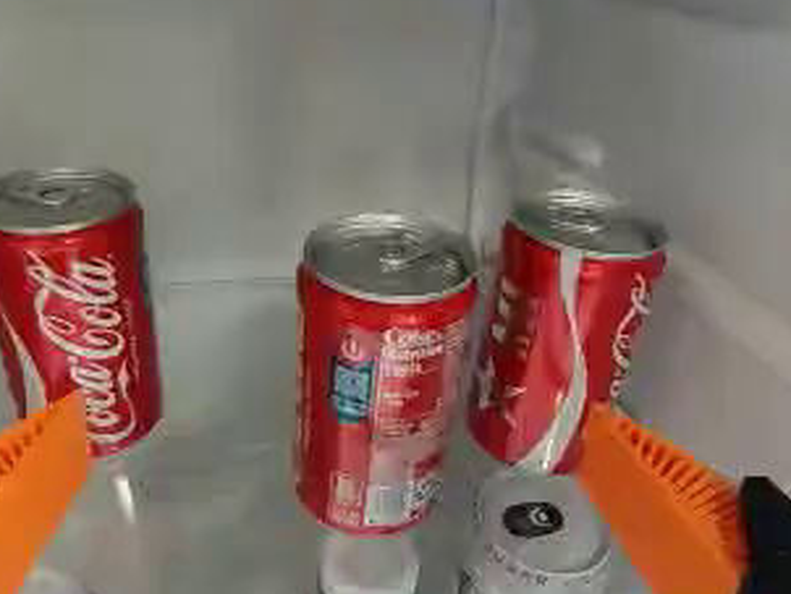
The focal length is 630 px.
(1) Ignore everything else; how wide is the large can seen at (383, 278)?
Solution: approximately 2.0 inches
(2) Sanity check: how long is the large can seen at (383, 278) really?
Solution: approximately 4.3 inches
